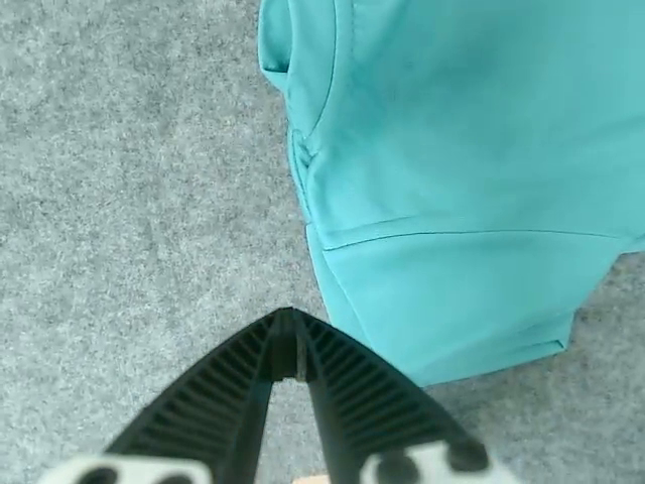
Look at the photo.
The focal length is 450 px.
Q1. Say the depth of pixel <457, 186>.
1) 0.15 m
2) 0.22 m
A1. 2) 0.22 m

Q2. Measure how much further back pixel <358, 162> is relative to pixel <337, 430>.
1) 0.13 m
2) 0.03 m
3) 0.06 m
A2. 1) 0.13 m

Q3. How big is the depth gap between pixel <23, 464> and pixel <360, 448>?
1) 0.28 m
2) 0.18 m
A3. 2) 0.18 m

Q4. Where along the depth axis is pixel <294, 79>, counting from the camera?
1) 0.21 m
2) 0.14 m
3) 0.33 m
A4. 1) 0.21 m

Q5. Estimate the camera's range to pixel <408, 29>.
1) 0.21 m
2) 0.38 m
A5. 1) 0.21 m

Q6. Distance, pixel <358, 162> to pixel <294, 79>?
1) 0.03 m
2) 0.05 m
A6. 2) 0.05 m

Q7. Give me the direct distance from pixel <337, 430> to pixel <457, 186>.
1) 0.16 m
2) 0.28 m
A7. 1) 0.16 m

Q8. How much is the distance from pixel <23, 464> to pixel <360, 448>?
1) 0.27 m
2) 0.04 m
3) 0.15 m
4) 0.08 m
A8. 1) 0.27 m

